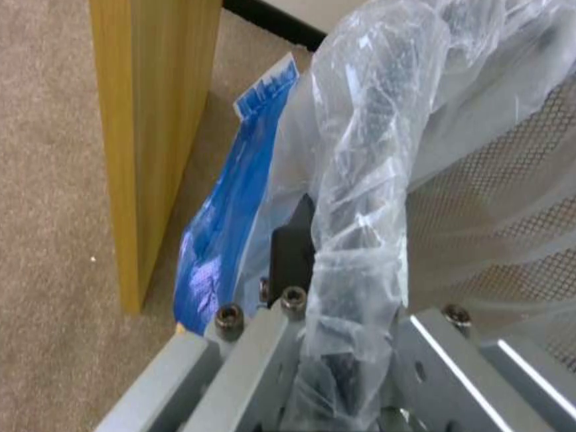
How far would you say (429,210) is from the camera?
220 mm

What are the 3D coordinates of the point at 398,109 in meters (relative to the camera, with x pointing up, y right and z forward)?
(0.025, 0.034, 0.101)

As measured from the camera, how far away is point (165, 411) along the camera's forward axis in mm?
70

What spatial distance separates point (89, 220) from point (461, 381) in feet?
1.648

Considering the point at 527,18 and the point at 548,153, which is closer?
the point at 527,18

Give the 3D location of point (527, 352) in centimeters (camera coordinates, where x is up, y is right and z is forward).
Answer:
(-2.5, 5.8, 7.7)

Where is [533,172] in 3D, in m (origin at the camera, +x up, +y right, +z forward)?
(0.019, 0.145, 0.191)

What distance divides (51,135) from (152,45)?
342mm

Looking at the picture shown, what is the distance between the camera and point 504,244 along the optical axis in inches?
8.22

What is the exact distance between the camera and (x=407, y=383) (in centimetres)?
9.1

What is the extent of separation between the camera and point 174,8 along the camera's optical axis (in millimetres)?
300

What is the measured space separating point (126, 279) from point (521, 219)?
1.273ft

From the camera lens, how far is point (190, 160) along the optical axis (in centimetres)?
58.5

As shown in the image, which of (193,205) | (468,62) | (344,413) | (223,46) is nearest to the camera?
(344,413)

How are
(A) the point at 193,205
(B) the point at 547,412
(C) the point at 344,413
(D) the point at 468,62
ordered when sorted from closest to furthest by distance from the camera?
(B) the point at 547,412
(C) the point at 344,413
(D) the point at 468,62
(A) the point at 193,205

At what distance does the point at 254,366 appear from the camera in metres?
0.078

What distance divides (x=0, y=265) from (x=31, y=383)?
12.0 centimetres

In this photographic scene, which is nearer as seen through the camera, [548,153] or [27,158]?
[548,153]

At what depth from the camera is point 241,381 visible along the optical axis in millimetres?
74

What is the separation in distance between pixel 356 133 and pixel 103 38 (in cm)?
19.7

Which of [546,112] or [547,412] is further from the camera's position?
[546,112]

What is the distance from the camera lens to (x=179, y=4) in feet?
1.025

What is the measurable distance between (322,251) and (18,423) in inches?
16.60
